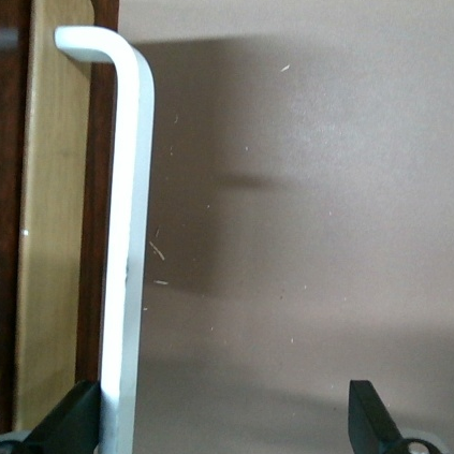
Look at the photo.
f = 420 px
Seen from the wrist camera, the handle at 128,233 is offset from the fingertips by 0.030 m to the left.
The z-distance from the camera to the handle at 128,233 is 0.133 m.
